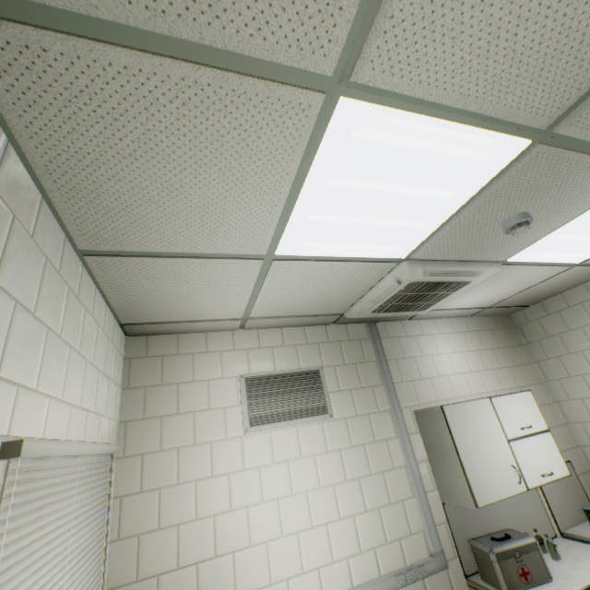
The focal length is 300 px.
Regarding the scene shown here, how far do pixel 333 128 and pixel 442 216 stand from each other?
3.16 ft

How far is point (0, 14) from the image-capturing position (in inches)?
27.2

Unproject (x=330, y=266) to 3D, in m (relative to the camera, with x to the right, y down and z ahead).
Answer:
(0.25, -0.19, 2.04)

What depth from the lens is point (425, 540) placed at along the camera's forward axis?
2.55 m

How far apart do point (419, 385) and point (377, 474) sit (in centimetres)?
104

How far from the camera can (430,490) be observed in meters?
2.75

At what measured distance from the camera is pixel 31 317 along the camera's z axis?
1.06 m

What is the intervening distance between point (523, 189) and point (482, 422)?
7.14 feet

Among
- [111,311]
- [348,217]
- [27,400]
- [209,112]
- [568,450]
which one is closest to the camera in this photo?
[209,112]

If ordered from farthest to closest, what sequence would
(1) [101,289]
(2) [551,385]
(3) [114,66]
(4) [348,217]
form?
(2) [551,385]
(1) [101,289]
(4) [348,217]
(3) [114,66]

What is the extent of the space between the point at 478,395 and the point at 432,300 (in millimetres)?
1458

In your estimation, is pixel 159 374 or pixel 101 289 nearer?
pixel 101 289

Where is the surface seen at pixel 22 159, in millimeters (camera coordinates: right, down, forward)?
(-932, -465, 1010)

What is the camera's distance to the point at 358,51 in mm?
882

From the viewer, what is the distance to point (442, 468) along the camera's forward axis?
2.72 meters

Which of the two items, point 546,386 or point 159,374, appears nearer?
point 159,374

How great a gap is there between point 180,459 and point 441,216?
2.53m

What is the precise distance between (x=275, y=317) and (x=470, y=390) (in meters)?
2.46

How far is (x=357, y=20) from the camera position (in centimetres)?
81

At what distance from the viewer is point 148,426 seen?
7.65ft

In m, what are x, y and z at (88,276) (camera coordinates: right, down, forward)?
(-1.16, -0.11, 1.66)

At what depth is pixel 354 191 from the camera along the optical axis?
1.40 m

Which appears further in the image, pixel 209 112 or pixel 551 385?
pixel 551 385
